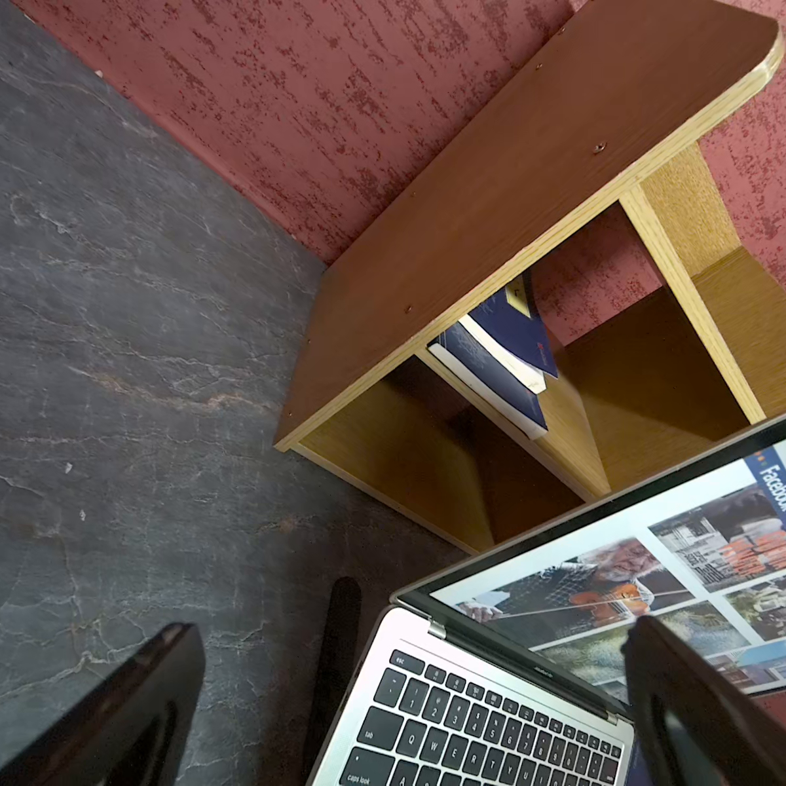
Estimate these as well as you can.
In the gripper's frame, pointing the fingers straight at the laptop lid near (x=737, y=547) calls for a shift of 16.2 cm right and 7.7 cm down.
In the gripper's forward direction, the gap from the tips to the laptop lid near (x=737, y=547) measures 10.1 cm.
